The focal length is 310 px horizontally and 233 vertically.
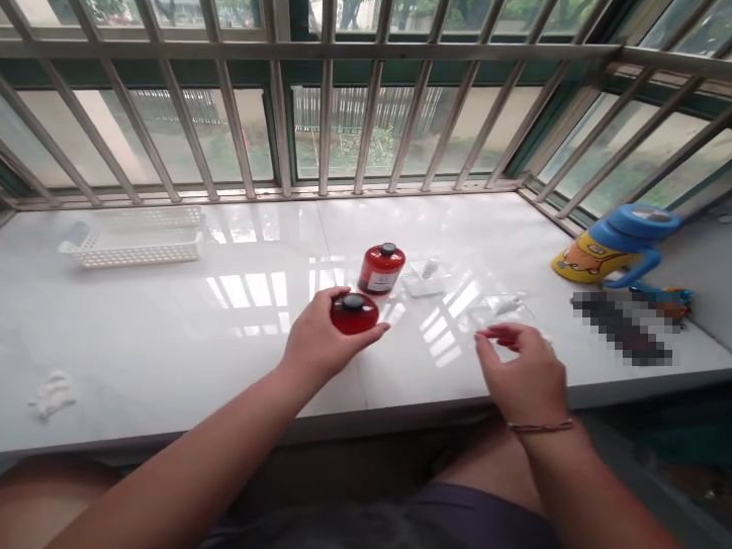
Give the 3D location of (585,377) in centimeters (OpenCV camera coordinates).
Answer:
(40.4, 25.2, 66.7)

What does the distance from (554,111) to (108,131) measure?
223.7 cm

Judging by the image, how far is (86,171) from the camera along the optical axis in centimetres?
207.0

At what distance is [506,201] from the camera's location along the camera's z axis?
36.92 inches

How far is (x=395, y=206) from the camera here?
0.927 meters

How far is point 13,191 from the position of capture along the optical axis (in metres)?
0.647

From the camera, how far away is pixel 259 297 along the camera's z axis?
1377 millimetres

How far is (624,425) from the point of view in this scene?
3.622 feet

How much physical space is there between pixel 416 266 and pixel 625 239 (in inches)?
14.05

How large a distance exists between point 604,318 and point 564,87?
71.8 cm

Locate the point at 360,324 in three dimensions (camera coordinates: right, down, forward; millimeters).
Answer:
(-9, 82, 400)

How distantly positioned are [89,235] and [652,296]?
3.875 feet

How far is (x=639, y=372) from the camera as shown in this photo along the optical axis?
1.936 feet

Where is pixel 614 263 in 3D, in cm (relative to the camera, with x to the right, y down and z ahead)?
(46.3, -3.1, 65.9)

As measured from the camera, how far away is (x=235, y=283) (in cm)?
125.4

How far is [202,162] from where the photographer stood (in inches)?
26.44

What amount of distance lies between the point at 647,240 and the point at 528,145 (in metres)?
0.515
